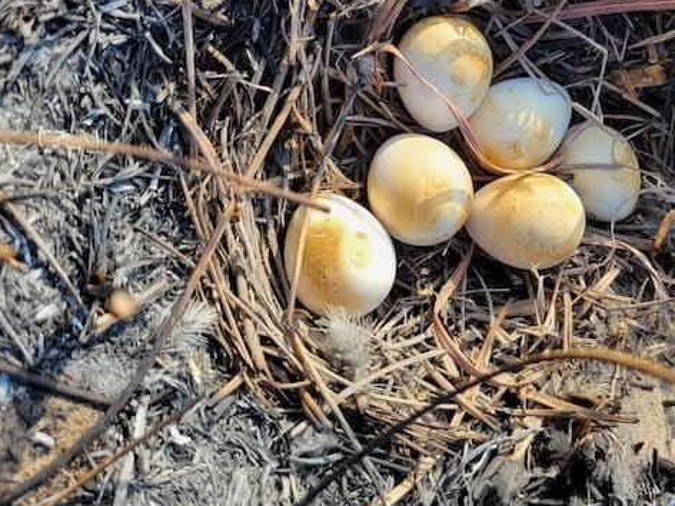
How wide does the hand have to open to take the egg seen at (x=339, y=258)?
About 3.0cm.
